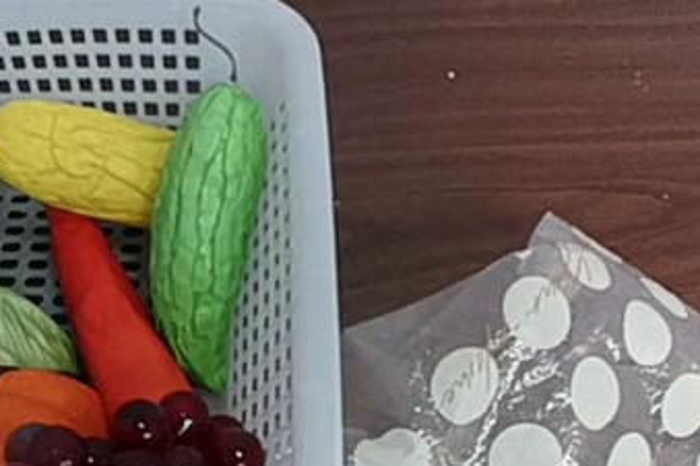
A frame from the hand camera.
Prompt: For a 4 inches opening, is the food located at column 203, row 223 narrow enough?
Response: yep

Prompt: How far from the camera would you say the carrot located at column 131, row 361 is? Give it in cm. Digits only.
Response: 27.4

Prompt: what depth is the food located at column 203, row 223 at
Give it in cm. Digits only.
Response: 27.3

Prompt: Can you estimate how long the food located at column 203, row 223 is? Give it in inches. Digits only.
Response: 4.5

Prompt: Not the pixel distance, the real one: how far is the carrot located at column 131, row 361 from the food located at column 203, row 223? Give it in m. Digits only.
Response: 0.063

